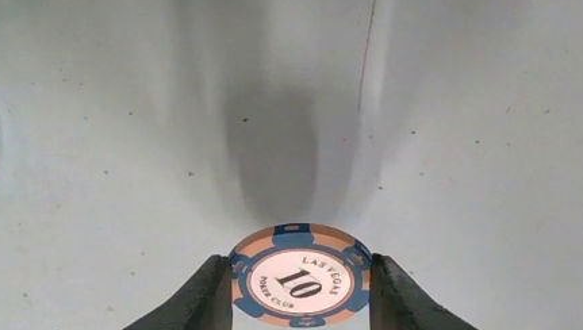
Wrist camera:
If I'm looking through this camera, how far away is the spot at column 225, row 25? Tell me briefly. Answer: The spot at column 225, row 25 sits about 14.8 centimetres away.
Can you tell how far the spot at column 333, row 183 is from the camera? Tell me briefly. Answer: 16.6 centimetres or so.
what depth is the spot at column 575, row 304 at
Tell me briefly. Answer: I'd estimate 18.5 centimetres.
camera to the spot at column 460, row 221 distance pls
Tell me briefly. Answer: Around 17.2 centimetres.
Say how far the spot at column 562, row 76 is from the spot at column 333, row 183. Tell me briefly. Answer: I'd say 6.8 centimetres.
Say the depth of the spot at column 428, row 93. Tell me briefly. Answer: I'd say 15.6 centimetres.
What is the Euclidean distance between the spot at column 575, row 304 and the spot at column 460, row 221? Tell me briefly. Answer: I get 5.3 centimetres.
